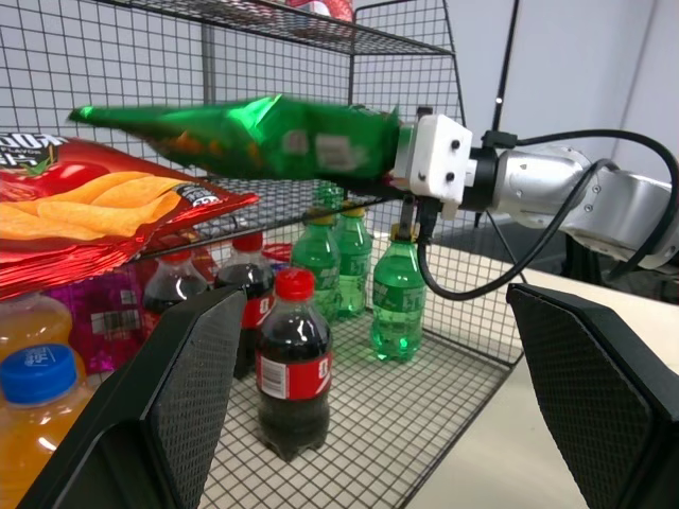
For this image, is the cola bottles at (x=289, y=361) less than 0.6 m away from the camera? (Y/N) Y
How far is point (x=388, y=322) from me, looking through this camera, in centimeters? 44.9 cm
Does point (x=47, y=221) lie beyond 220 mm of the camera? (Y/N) N
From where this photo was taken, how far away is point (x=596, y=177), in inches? 11.2 in
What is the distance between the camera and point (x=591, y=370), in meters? 0.070 m
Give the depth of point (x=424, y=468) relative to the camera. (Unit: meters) 0.337 m
